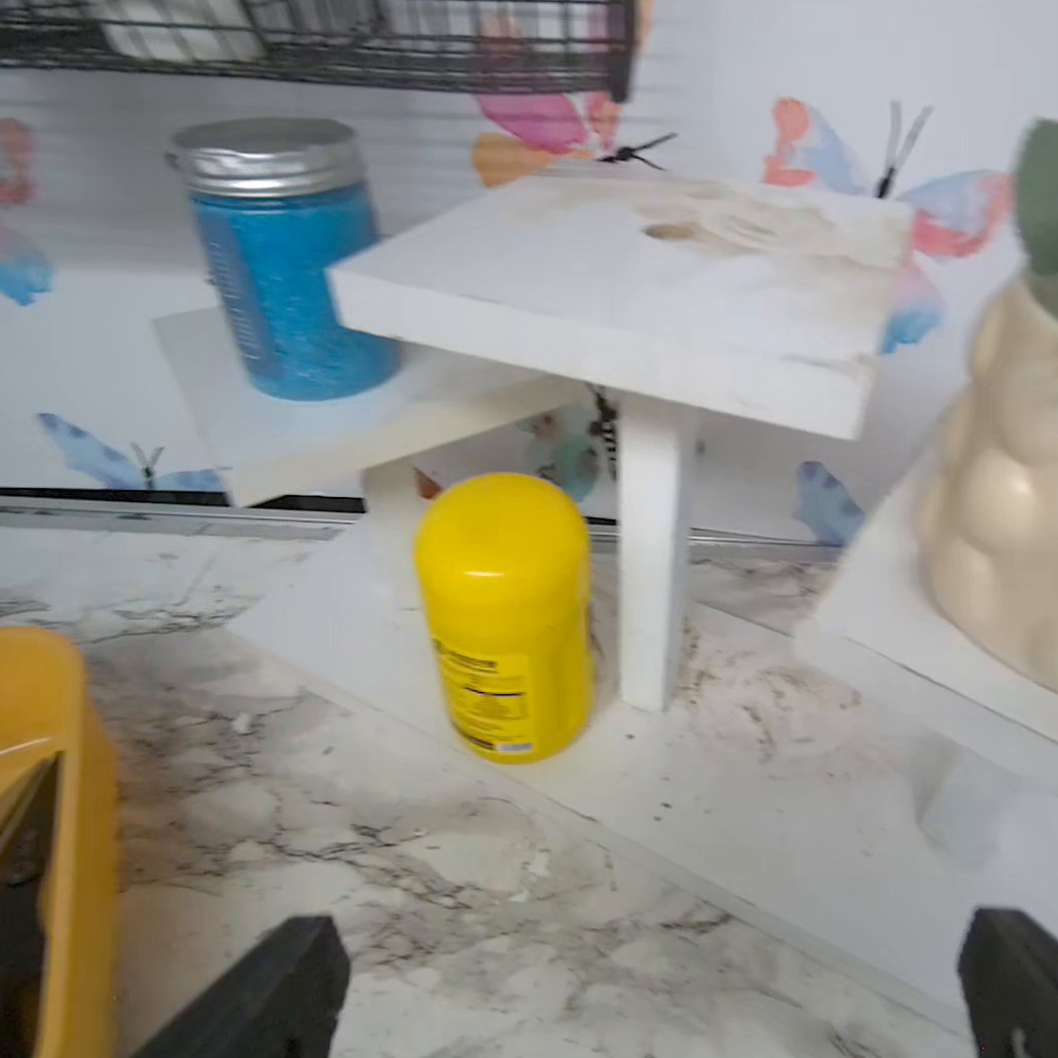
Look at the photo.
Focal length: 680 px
What's the distance to the yellow bottle from the camera position?

Approx. 26.5 centimetres

What does the yellow bottle measure across?

Approx. 6.4 centimetres

Before I go further, how long is the yellow bottle?

Approx. 12.4 centimetres

